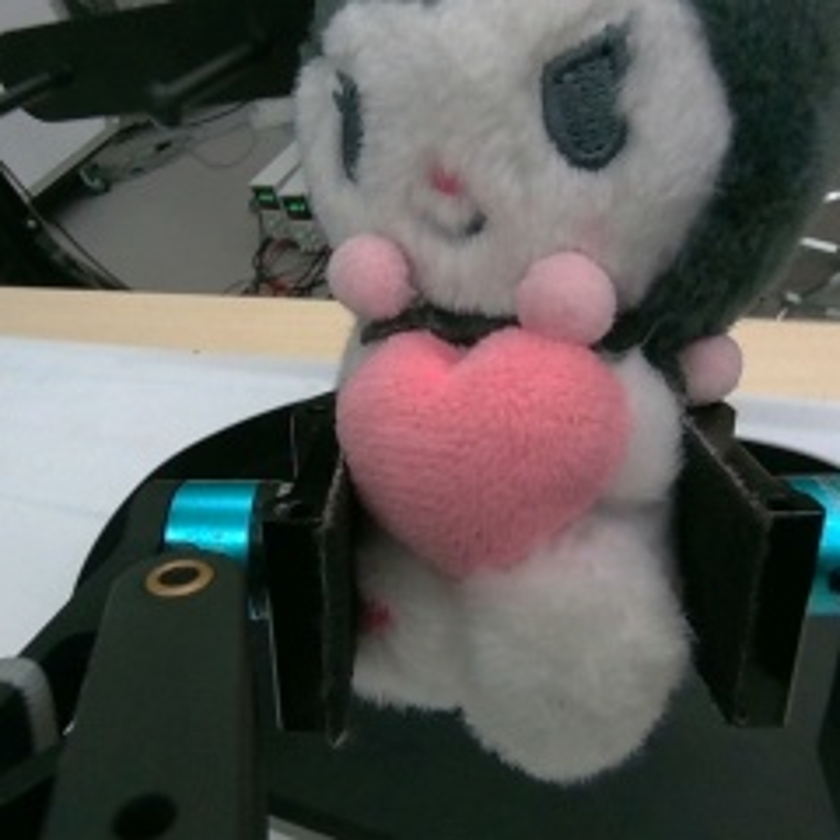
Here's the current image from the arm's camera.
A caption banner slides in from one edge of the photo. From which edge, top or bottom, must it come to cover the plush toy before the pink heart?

top

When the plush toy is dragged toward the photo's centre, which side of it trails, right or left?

right

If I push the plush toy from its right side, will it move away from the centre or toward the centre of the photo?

toward the centre

